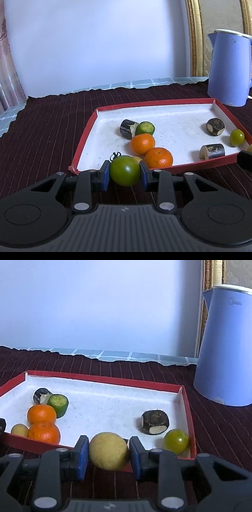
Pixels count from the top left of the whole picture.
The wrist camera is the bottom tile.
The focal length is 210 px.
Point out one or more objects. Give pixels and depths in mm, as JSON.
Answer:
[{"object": "small yellow fruit", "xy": [19, 430], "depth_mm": 257}, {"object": "round yellow fruit", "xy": [109, 450], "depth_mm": 127}]

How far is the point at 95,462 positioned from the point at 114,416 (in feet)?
0.707

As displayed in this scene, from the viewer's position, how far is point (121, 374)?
509 millimetres

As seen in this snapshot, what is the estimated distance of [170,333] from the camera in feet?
2.818

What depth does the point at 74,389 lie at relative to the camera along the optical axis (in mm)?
411

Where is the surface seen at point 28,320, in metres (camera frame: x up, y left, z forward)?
(0.337, 0.487, 0.984)

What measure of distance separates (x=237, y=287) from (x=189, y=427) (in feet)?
0.894

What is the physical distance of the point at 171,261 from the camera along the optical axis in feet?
2.426

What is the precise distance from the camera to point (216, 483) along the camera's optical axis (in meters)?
0.064

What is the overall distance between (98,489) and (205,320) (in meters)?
0.656

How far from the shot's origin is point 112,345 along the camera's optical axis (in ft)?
3.092

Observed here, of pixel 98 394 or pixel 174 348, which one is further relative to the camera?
pixel 174 348

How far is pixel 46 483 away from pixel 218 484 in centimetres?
5.9

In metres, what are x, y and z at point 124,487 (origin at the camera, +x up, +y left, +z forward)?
(-0.111, 0.000, 0.220)

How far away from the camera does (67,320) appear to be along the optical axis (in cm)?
94.0

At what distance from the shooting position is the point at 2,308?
98.7cm

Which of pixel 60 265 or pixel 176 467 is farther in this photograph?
pixel 60 265

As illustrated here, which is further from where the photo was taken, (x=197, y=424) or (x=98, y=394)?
(x=98, y=394)
